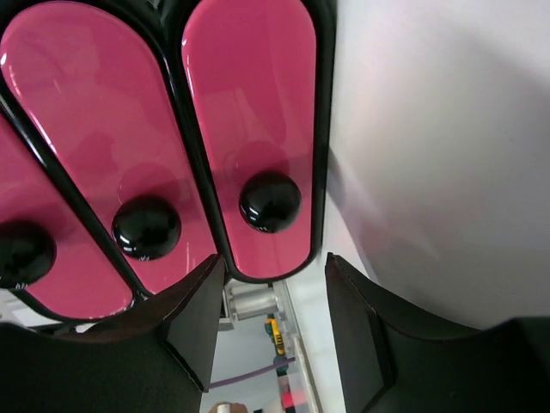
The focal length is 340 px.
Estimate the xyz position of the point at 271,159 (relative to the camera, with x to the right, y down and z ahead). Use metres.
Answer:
(-0.005, -0.024, 0.161)

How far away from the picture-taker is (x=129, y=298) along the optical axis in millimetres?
216

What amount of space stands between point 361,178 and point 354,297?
5.8 cm

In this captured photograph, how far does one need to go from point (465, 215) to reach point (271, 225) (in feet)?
0.31

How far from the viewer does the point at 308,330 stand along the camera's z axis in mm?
378

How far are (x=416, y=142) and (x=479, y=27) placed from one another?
0.03 meters

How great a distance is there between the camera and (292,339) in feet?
1.63

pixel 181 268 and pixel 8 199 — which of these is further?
pixel 181 268

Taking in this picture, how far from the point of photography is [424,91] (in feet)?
0.27

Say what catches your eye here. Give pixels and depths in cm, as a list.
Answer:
- drawer fronts (249, 112): 14.1 cm

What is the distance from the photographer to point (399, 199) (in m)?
0.11

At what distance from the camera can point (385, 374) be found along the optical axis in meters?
0.07

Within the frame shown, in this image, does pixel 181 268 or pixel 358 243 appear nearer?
pixel 358 243

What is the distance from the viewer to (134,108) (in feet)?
0.42

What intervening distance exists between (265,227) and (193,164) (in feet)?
0.14

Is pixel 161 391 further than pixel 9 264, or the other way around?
pixel 9 264

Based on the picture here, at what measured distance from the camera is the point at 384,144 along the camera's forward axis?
0.361 ft

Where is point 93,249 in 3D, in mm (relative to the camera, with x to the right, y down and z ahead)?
(-99, 21, 176)
